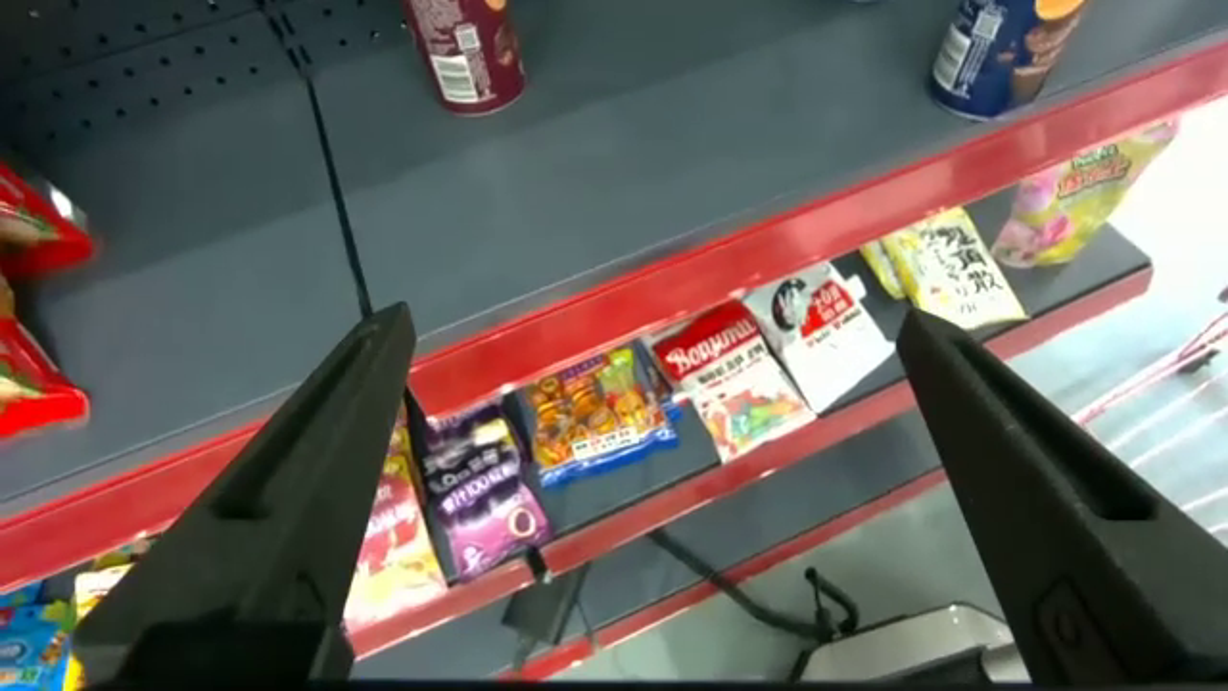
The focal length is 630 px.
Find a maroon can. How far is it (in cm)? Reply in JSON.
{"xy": [467, 41], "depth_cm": 39.5}
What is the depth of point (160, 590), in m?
0.069
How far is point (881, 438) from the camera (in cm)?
113.9
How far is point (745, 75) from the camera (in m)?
0.427
